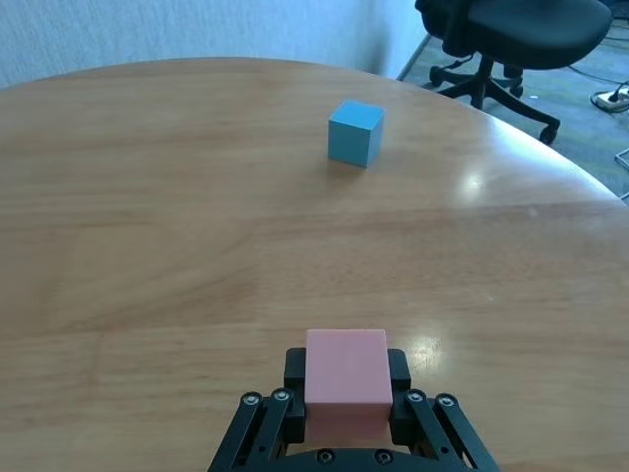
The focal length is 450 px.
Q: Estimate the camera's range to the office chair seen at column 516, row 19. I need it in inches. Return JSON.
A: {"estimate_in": 54.8}
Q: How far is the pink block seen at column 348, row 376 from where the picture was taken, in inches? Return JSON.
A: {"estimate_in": 5.9}
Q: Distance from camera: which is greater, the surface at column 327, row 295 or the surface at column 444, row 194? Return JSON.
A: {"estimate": "surface at column 444, row 194"}
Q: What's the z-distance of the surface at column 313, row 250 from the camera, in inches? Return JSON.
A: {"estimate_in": 10.0}
